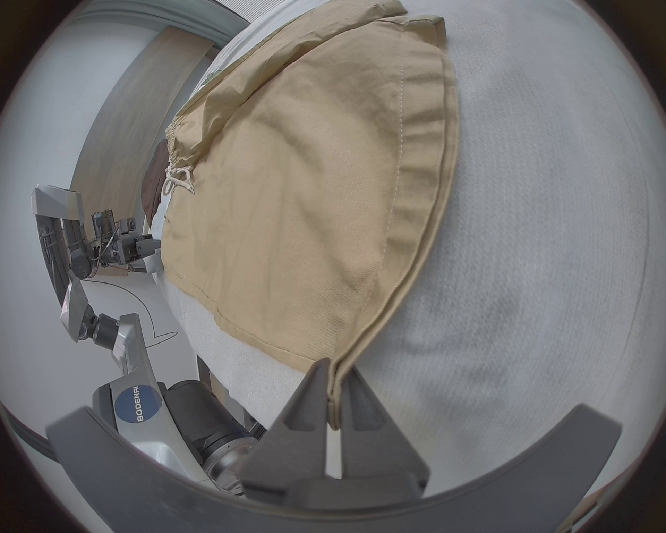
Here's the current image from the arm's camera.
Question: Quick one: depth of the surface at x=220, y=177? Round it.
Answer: 17 cm.

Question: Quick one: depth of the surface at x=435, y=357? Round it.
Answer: 7 cm.

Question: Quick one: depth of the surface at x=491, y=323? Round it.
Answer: 5 cm.

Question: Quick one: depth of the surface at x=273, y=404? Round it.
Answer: 13 cm.

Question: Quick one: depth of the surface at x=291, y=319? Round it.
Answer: 11 cm.

